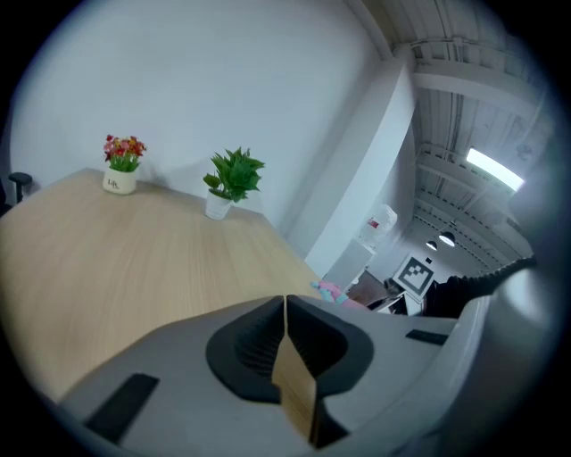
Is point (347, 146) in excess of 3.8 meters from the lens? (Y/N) N.
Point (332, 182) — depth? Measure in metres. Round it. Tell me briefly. 1.7 meters.
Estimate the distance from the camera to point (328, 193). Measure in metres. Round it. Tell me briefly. 1.7 meters, roughly.
